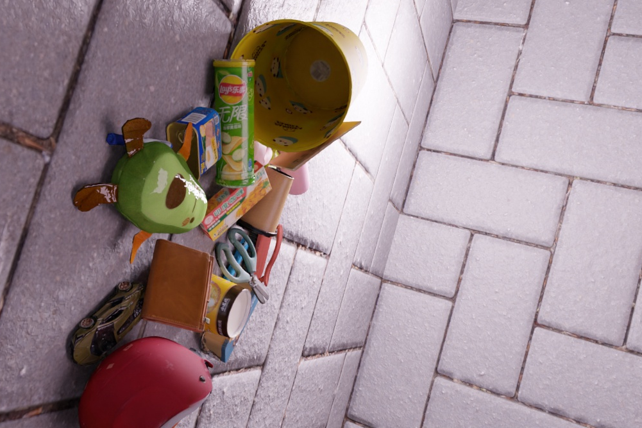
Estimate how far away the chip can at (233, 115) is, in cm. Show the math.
Edge pixels: (234, 59), (233, 187)
Actual span parallel to the image plane ≈ 22.3 cm
Apparent span = √((234 - 233)² + (187 - 59)²) = 128 px
Focal length ≈ 590 px
Depth = focal length · actual span / apparent span = 590 · 22.3 / 128 = 102.8 cm
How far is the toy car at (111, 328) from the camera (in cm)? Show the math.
Edge pixels: (71, 357), (144, 286)
Actual span parallel to the image plane ≈ 15.2 cm
Apparent span = √((144 - 71)² + (357 - 286)²) = 102 px
Depth = focal length · actual span / apparent span = 590 · 15.2 / 102 = 87.9 cm
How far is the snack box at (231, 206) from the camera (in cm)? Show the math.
Edge pixels: (201, 229), (265, 170)
Actual span parallel to the image plane ≈ 16.3 cm
Apparent span = √((265 - 201)² + (229 - 170)²) = 87 px
Depth = focal length · actual span / apparent span = 590 · 16.3 / 87 = 110.5 cm
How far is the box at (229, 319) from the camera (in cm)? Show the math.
Edge pixels: (245, 285), (219, 360)
Actual span parallel to the image plane ≈ 16.7 cm
Apparent span = √((245 - 219)² + (360 - 285)²) = 79 px
Depth = focal length · actual span / apparent span = 590 · 16.7 / 79 = 124.7 cm
